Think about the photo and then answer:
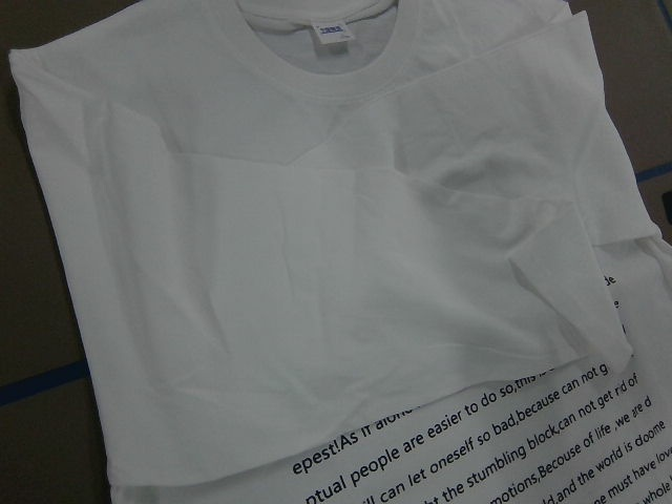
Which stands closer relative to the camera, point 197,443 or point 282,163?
point 197,443

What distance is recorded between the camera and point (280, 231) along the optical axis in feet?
1.124

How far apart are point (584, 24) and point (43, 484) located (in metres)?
0.553

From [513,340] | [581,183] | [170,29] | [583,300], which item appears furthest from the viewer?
[581,183]

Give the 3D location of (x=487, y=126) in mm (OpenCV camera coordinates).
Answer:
(132, -112, 426)

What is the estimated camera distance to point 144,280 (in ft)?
0.999

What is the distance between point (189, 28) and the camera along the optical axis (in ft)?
1.163

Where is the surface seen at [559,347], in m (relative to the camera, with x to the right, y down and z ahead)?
(0.179, 0.074, 0.393)

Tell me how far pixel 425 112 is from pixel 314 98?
0.096 m

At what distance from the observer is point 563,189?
0.438 metres

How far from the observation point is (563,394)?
1.307 ft

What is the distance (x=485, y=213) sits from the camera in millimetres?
404

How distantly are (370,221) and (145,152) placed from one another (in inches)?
6.42

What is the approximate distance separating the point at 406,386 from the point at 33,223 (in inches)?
10.43

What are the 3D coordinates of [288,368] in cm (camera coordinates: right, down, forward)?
(-3.2, 7.4, 32.1)

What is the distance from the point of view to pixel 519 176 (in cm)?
42.4

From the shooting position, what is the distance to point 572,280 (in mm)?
408

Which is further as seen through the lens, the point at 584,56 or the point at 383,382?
the point at 584,56

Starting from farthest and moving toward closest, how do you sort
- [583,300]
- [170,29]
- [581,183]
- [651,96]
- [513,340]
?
[651,96], [581,183], [583,300], [513,340], [170,29]

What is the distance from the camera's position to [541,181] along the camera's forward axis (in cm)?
43.1

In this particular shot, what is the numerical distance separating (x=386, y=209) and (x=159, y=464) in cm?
22.9

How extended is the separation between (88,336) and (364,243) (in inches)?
7.50

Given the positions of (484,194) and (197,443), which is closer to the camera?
(197,443)
